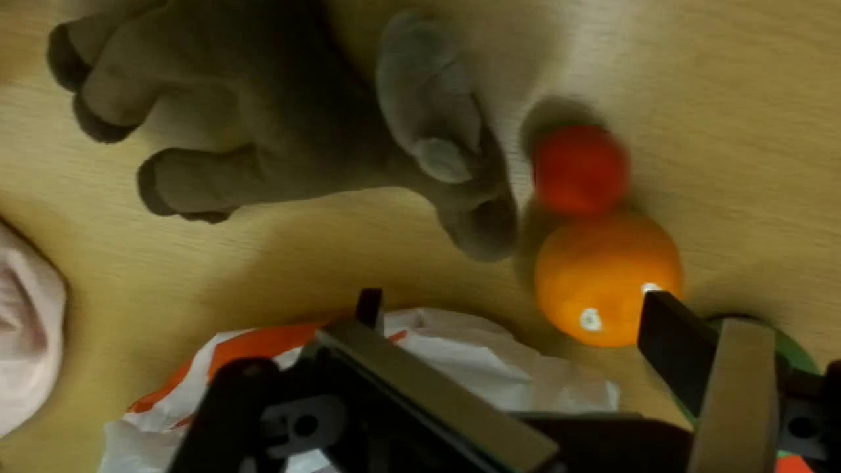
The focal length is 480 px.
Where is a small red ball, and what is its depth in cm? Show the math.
Location: (581, 172)
Opposite edges: (534, 174), (628, 167)
Size in pixels = sqrt((628 - 534)**2 + (174 - 167)**2) = 94 px
Physical size ~ 4.4 cm
Depth = focal length * physical size / size in pixels = 480 * 4.4 / 94 = 22.5 cm
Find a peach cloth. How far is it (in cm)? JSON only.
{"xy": [26, 328], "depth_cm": 31.8}
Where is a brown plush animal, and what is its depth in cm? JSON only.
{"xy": [295, 131], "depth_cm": 20.2}
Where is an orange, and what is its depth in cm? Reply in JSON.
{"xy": [604, 279], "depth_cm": 23.5}
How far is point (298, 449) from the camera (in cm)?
11.0
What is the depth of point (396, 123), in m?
0.196
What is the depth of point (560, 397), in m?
0.281
